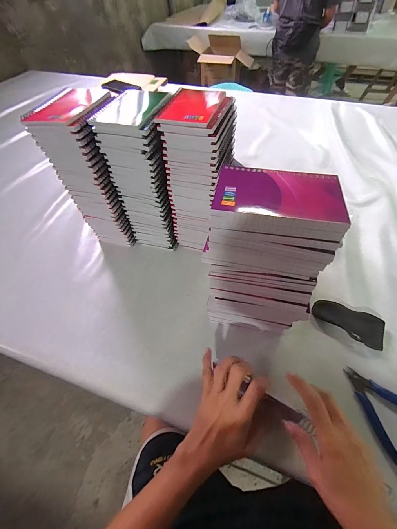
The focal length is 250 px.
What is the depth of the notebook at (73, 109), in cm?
41.4
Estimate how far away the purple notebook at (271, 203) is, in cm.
26.4
